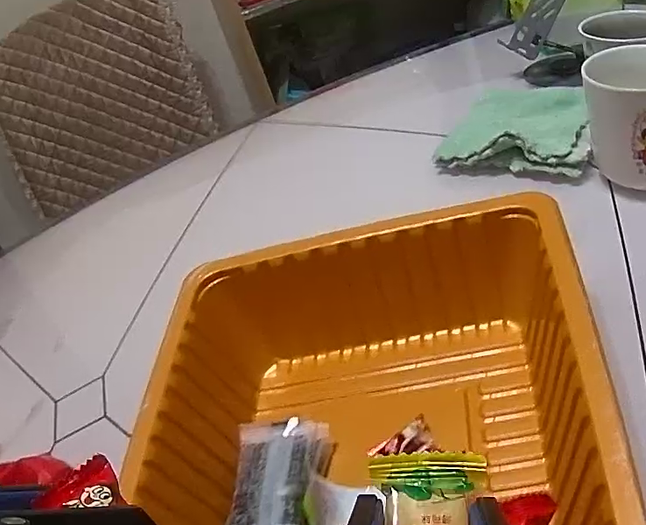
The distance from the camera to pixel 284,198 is twenty-three inches.
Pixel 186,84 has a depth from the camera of fifty inches.
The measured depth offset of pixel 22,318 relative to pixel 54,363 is three inches.
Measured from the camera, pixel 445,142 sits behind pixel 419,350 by six inches.
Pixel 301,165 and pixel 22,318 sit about twelve inches from each other.
